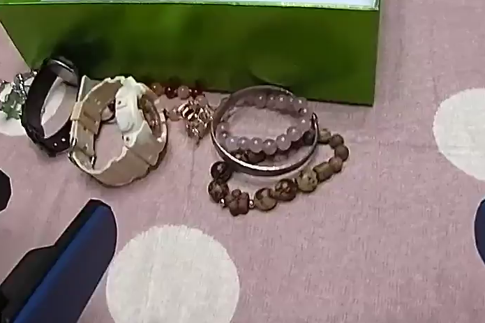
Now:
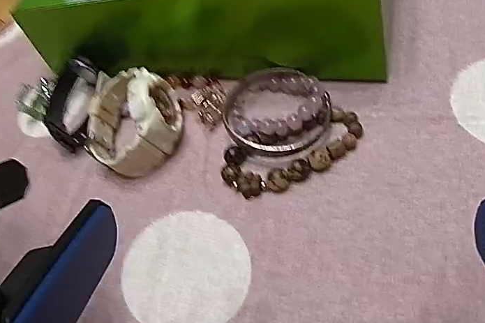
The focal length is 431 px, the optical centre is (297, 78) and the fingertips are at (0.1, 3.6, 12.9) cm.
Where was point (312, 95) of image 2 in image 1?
[300, 116]
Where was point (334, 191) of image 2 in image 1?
[320, 212]
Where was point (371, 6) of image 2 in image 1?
[370, 38]
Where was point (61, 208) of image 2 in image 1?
[42, 215]
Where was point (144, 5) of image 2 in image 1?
[131, 9]
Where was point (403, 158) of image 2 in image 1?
[386, 183]
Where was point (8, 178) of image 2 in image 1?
out of view
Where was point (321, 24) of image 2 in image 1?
[310, 44]
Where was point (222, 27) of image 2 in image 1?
[210, 39]
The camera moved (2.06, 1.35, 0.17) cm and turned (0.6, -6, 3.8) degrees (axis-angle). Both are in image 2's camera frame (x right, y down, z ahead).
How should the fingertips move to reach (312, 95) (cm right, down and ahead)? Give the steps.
In image 1: (300, 116)
Lens distortion: small
Corrected for the turn = (300, 116) rotated by (-0.6, 6, -3.8) degrees = (348, 119)
Disparity in x = 348 - 312 = 36 px
Pixels from centre = 348 - 297 = 51 px
Depth = (focal length * move right - pixels from centre * move ahead) / disparity = (431 * 2.06 - 51 * 0.17) / 36 = (887.86 - 8.67) / 36 = 879.19 / 36 = 24.4 cm
Right of the camera = (x - centre x) * depth / focal length = (312 - 297) * 24.4 / 431 = 0.8 cm
Down from the camera = (y - centre y) * depth / focal length = (95 - 78) * 24.4 / 431 = 1.0 cm
From the fingertips = (right, down, depth) - fingertips = (0.8, 1.0, 24.4) - (0.1, 3.6, 12.9) = (0.7, -2.6, 11.5) cm
Is that point where the fingertips would close? no
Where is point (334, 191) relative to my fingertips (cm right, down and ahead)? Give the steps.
In image 1: (320, 212)
Lens distortion: small
Corrected for the turn = (320, 212) rotated by (-0.6, 6, -3.8) degrees = (375, 215)
Disparity in x = 375 - 334 = 41 px
Pixels from centre = 375 - 297 = 78 px
Depth = (focal length * move right - pixels from centre * move ahead) / disparity = (431 * 2.06 - 78 * 0.17) / 41 = (887.86 - 13.26) / 41 = 874.6 / 41 = 21.3 cm
Right of the camera = (x - centre x) * depth / focal length = (334 - 297) * 21.3 / 431 = 1.8 cm
Down from the camera = (y - centre y) * depth / focal length = (191 - 78) * 21.3 / 431 = 5.6 cm
From the fingertips = (right, down, depth) - fingertips = (1.8, 5.6, 21.3) - (0.1, 3.6, 12.9) = (1.7, 2.0, 8.4) cm
Is that point where the fingertips would close? no
